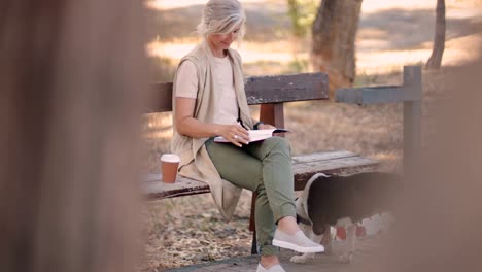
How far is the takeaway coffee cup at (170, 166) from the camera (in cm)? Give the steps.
Edge pixels: (170, 153), (170, 183)
Physical size ≈ 15.2 cm
Size in pixels = 183 − 153 = 30 px
Focal length ≈ 1470 px
Distance from the camera = focal length × physical size / size in pixels = 1470 × 15.2 / 30 = 744.8 cm
